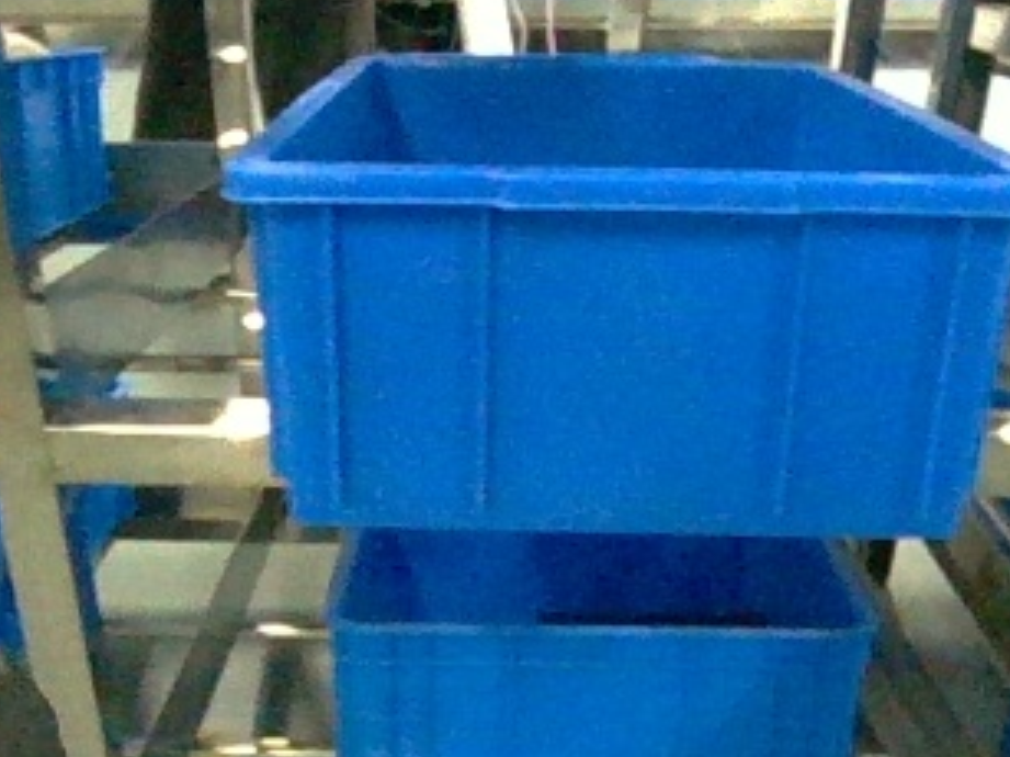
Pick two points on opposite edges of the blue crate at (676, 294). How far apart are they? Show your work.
True span ≈ 32.3 cm
Opposite edges: (262, 287), (1005, 301)
Apparent span = √((1005 - 262)² + (301 - 287)²) = 743 px
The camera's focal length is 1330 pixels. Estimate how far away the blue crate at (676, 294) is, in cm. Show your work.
Distance = focal length · true span / apparent span = 1330 · 32.3 / 743 = 57.8 cm
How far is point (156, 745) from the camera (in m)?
1.082
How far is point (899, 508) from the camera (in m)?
0.615
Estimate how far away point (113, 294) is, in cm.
90.7
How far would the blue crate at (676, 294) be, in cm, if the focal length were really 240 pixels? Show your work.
Distance = focal length · true span / apparent span = 240 · 32.3 / 743 = 10.4 cm
